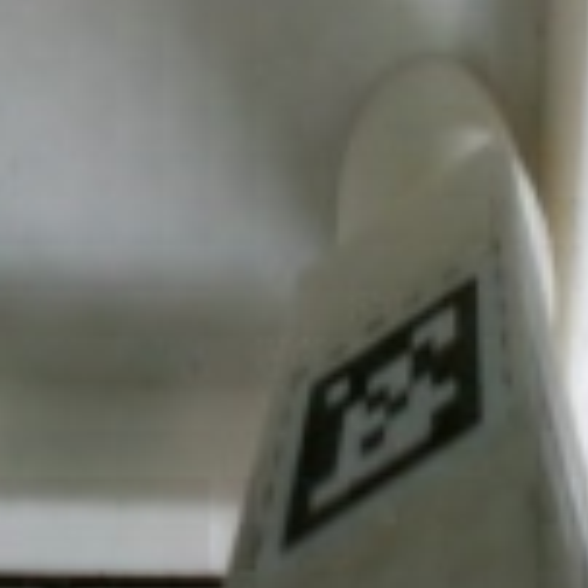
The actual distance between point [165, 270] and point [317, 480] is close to 0.080 m.
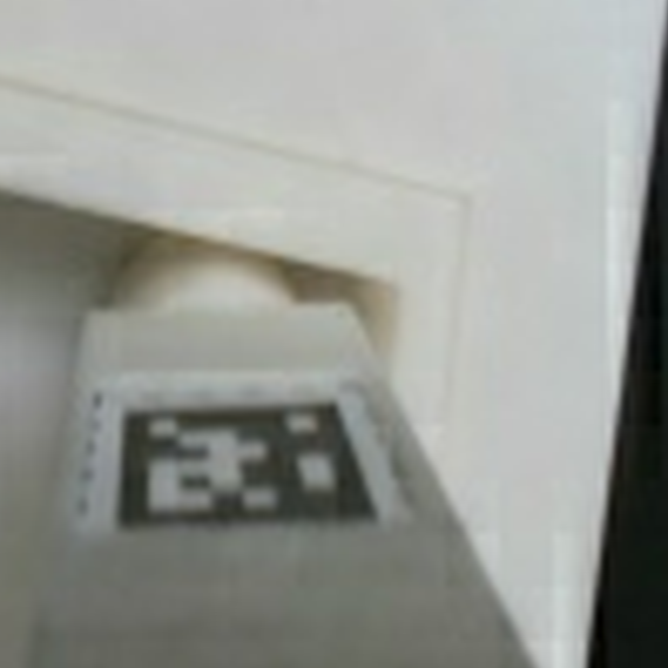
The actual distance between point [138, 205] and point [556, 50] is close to 0.054 m.
